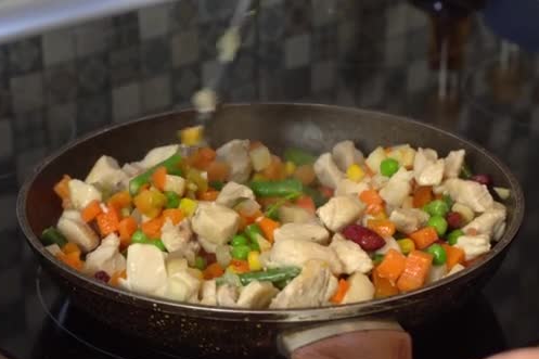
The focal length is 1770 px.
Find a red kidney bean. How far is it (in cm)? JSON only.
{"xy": [363, 238], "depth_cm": 92.1}
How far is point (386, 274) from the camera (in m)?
0.910
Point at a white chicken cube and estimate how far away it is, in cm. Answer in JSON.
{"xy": [302, 255], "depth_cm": 89.6}
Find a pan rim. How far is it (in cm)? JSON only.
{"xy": [272, 313], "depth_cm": 83.2}
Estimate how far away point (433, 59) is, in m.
1.245
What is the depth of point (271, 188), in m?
1.001
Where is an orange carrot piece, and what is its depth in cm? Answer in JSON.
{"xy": [414, 270], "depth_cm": 90.6}
